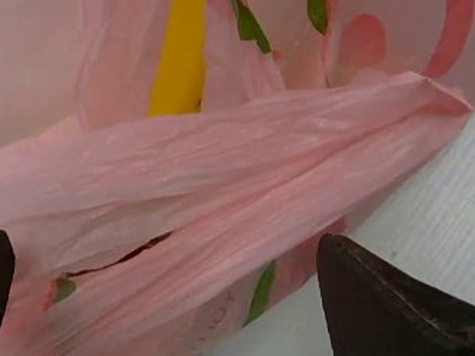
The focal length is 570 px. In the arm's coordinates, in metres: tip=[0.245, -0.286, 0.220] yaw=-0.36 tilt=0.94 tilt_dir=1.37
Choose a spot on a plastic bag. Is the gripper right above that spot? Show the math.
Plastic bag: at (172, 250)
Spot straight below the gripper: (165, 246)
Gap right in the picture ≈ 0.002 m
Gap up in the picture ≈ 0.000 m
Picture right, in the arm's axes = (cos(yaw), sin(yaw)) = (cos(-0.36), sin(-0.36)) = (0.936, -0.352)
Picture up, in the arm's axes = (-sin(yaw), cos(yaw)) = (0.352, 0.936)
Move = gap right × picture right + gap up × picture up = 0.002 × (0.936, -0.352) + 0.000 × (0.352, 0.936) = (0.002, -0.001) m
Target = tip + move = (0.245, -0.286) + (0.002, -0.001) = (0.247, -0.287) m
Length of the move = √(0.002² + (-0.001)²) = 0.002 m
Lined up (within 0.02 m)? 0.002 < 0.02, so yes
